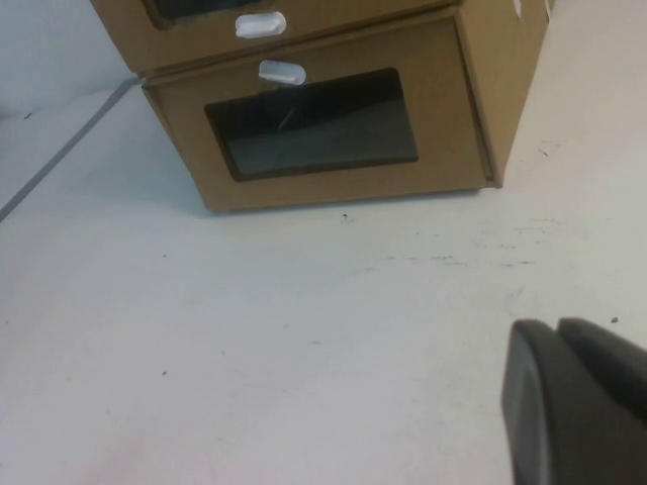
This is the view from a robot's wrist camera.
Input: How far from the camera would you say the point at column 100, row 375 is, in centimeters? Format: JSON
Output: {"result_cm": 47.9}
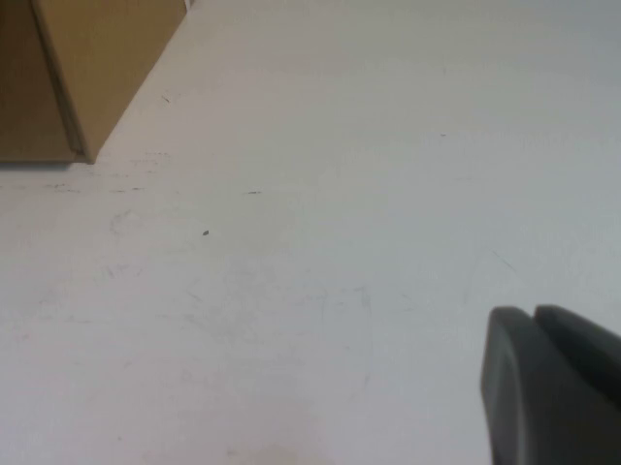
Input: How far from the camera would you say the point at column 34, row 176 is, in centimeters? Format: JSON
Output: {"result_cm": 41.5}
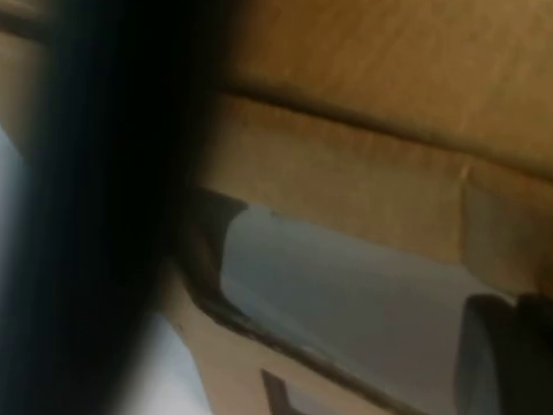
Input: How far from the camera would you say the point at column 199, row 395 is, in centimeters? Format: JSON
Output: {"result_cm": 41.0}
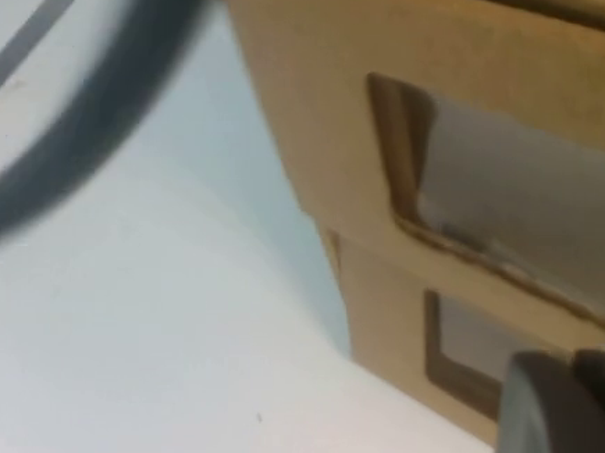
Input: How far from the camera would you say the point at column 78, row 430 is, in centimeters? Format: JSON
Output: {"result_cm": 48.2}
